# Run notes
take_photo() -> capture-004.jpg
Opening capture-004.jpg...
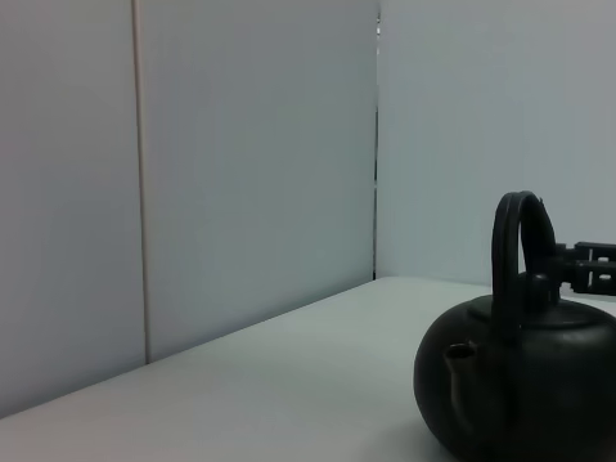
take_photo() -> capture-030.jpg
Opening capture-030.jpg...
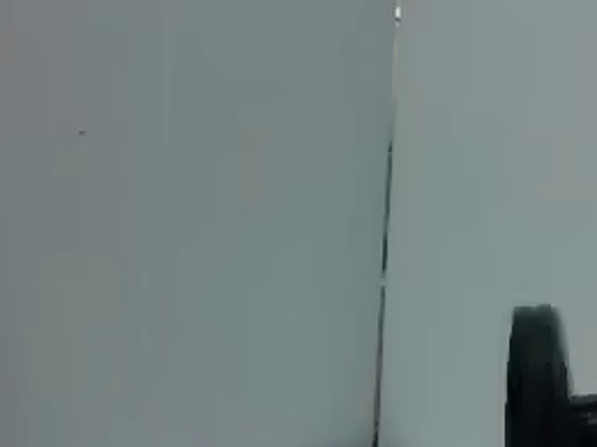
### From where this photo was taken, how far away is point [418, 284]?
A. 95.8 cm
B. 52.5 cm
A

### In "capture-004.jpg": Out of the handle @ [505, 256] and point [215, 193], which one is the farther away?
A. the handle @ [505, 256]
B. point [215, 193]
B

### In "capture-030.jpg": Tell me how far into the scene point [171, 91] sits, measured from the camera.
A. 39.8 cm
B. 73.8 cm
B

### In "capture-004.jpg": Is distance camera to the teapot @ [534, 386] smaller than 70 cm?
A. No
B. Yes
B

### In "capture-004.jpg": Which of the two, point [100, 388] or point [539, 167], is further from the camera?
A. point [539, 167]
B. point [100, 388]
A

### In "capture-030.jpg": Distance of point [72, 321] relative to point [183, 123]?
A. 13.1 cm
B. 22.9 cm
A

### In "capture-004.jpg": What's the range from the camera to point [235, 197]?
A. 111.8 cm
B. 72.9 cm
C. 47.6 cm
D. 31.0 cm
B

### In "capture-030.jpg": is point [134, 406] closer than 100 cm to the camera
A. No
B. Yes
B

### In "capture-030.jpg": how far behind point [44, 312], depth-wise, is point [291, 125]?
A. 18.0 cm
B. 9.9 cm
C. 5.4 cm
A

